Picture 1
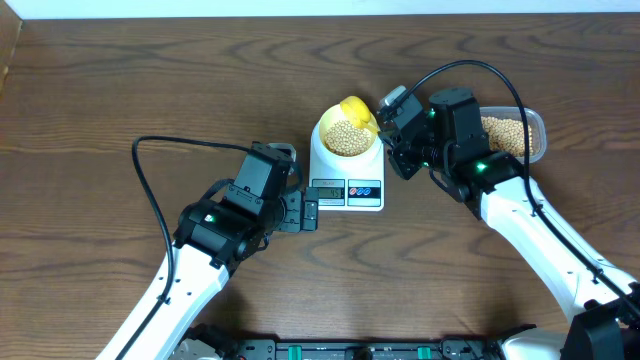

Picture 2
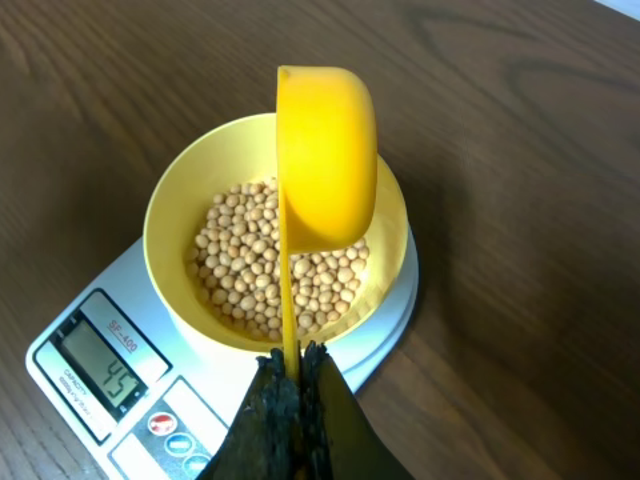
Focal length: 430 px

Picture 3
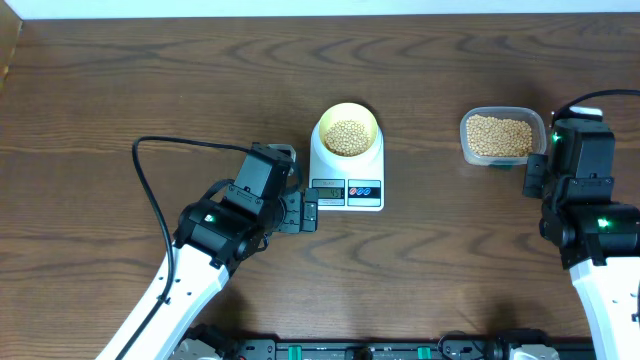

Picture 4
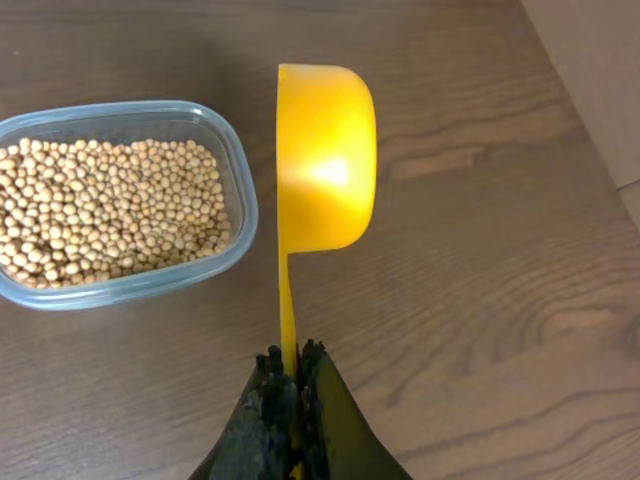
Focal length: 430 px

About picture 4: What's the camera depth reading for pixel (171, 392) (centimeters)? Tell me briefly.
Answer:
Maybe 29.0 centimeters.
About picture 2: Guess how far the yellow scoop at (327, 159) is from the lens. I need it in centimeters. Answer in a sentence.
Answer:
It's about 12.5 centimeters away.
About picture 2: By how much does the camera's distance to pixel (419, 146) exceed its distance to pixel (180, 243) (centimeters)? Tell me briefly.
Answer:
Roughly 9.8 centimeters.
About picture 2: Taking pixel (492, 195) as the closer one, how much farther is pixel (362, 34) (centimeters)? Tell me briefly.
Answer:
by 5.4 centimeters
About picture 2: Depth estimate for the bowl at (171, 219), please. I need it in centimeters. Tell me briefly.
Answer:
Approximately 20.8 centimeters.
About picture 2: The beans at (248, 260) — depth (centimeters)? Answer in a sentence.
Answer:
That's 22.1 centimeters.
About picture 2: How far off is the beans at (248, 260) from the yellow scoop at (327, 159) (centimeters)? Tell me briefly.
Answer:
Close to 10.9 centimeters.
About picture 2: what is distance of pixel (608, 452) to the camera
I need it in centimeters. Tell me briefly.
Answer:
Roughly 24.0 centimeters from the viewpoint.
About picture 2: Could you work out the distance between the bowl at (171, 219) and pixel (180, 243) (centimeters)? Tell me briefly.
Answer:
Estimated: 1.3 centimeters.
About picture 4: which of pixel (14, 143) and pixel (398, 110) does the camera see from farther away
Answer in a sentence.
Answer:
The farther one is pixel (398, 110).
